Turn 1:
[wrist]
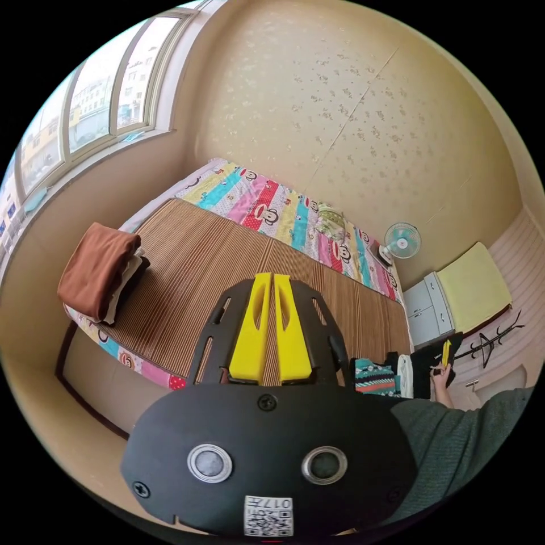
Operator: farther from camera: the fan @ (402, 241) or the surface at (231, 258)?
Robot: the fan @ (402, 241)
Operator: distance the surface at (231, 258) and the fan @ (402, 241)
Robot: 1.90 m
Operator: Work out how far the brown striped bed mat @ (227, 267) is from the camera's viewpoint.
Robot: 0.95 m
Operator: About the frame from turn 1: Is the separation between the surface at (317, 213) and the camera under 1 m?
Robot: nope
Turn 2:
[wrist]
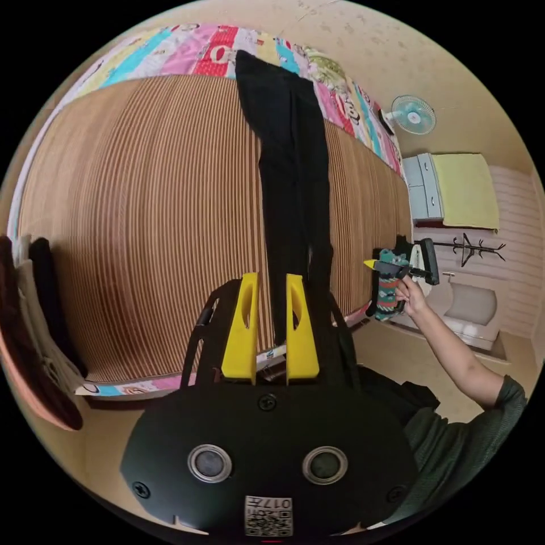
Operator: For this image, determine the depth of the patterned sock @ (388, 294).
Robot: 0.81 m
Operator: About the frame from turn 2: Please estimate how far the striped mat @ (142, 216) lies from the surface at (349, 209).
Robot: 0.80 m
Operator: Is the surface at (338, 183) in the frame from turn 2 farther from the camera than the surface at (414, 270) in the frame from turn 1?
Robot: nope
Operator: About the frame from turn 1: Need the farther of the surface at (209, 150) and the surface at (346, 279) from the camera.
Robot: the surface at (209, 150)
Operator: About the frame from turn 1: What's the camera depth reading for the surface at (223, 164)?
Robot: 1.64 m
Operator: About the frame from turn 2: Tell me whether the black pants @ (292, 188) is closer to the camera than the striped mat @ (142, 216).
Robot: nope
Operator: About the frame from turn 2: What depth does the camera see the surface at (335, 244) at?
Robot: 0.65 m
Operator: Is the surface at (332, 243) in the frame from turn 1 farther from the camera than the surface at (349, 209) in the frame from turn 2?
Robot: yep
